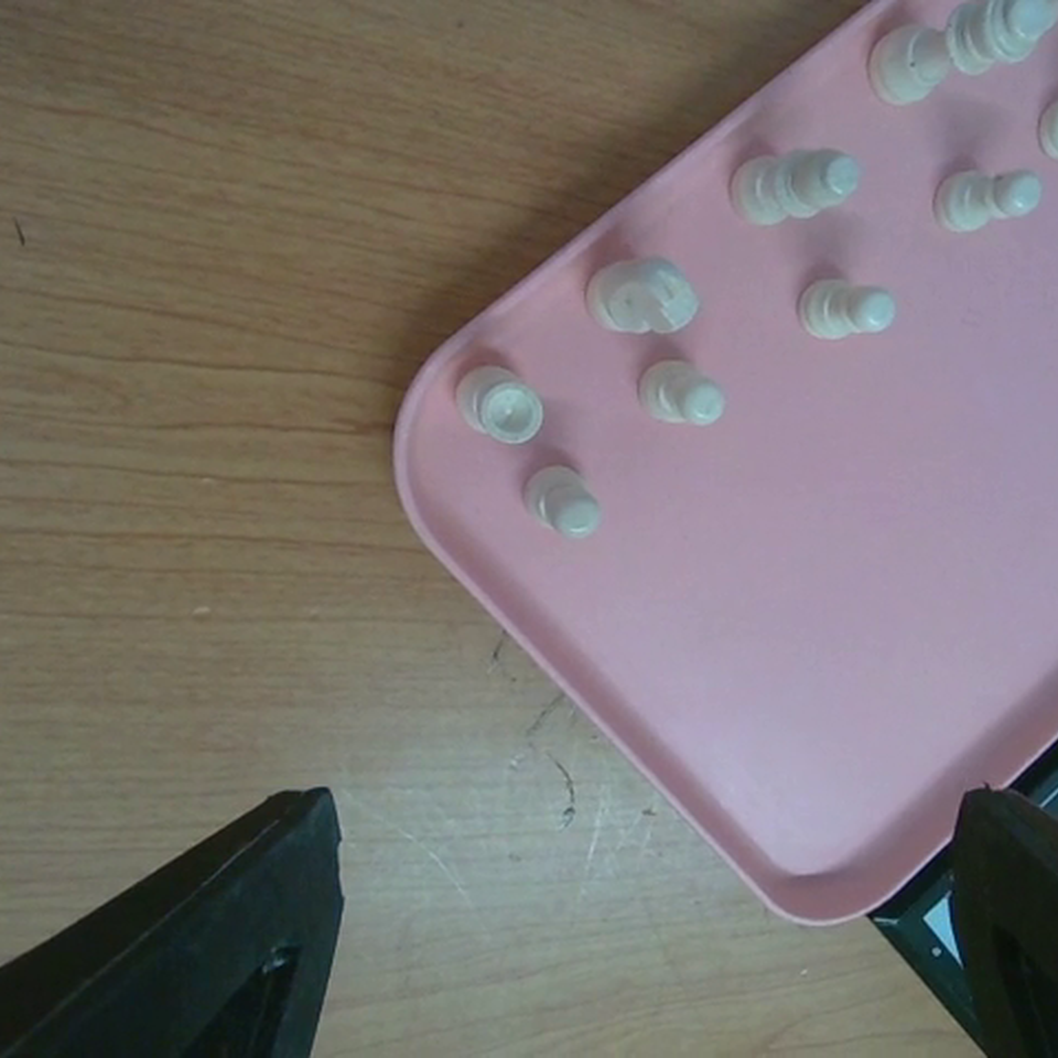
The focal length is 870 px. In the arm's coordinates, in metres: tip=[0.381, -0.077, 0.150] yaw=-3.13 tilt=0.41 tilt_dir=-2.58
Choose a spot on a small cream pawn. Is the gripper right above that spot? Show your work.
Small cream pawn: at (834, 309)
Going straight down, the gripper lands at: (473, 572)
Offset right in the image ≈ 0.095 m
Offset up in the image ≈ 0.061 m
Image right, in the arm's axes = (cos(yaw), sin(yaw)) = (cos(-3.13), sin(-3.13)) = (-1.000, -0.012)
Image up, in the arm's axes = (-sin(yaw), cos(yaw)) = (0.012, -1.000)
Move = offset right × image right + offset up × image up = 0.095 × (-1.000, -0.012) + 0.061 × (0.012, -1.000) = (-0.094, -0.062) m
New position = tip + move = (0.381, -0.077) + (-0.094, -0.062) = (0.287, -0.139) m
Length of the move = √((-0.094)² + (-0.062)²) = 0.113 m
Lined up (within 0.02 m)? 0.113 ≥ 0.02, so no
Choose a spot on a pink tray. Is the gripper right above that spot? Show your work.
Pink tray: at (843, 600)
Going straight down, the gripper lands at: (473, 572)
Offset right in the image ≈ 0.111 m
Offset up in the image ≈ -0.023 m
Image right, in the arm's axes = (cos(yaw), sin(yaw)) = (cos(-3.13), sin(-3.13)) = (-1.000, -0.012)
Image up, in the arm's axes = (-sin(yaw), cos(yaw)) = (0.012, -1.000)
Move = offset right × image right + offset up × image up = 0.111 × (-1.000, -0.012) + (-0.023) × (0.012, -1.000) = (-0.111, 0.022) m
New position = tip + move = (0.381, -0.077) + (-0.111, 0.022) = (0.270, -0.055) m
Length of the move = √((-0.111)² + 0.022²) = 0.113 m
Lined up (within 0.02 m)? 0.113 ≥ 0.02, so no
